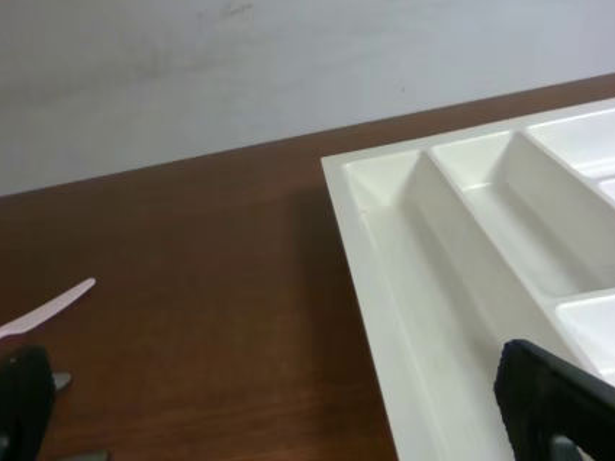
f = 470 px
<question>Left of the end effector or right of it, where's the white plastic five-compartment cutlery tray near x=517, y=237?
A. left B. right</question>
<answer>B</answer>
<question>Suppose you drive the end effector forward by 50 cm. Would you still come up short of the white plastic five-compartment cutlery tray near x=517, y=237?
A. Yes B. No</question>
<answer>B</answer>
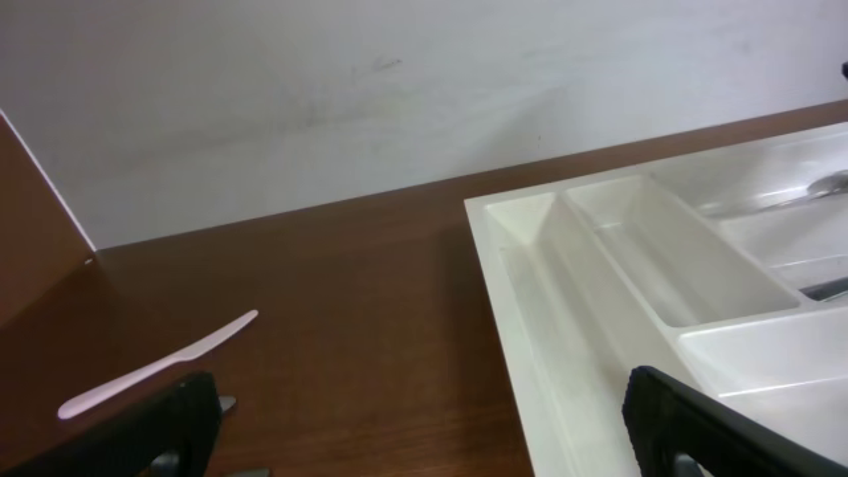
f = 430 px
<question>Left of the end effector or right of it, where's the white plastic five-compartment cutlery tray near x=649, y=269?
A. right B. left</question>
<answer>A</answer>
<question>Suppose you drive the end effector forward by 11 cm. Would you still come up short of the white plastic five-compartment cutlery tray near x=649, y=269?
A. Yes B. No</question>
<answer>A</answer>
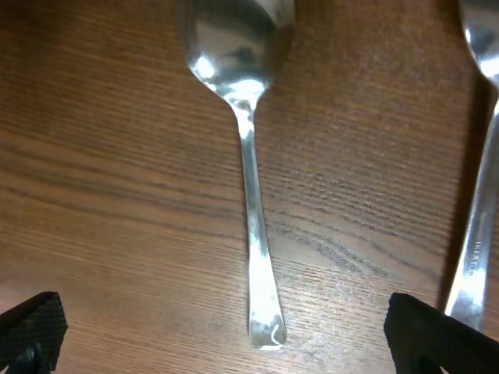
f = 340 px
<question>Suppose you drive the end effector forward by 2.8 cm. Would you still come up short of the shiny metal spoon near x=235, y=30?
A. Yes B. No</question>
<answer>A</answer>
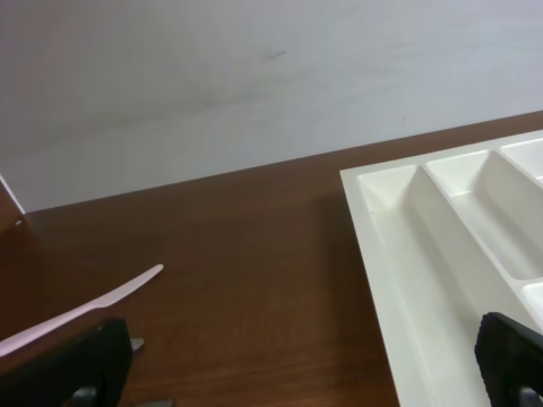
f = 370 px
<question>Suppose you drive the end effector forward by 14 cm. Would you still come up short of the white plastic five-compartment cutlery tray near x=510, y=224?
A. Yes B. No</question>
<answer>A</answer>
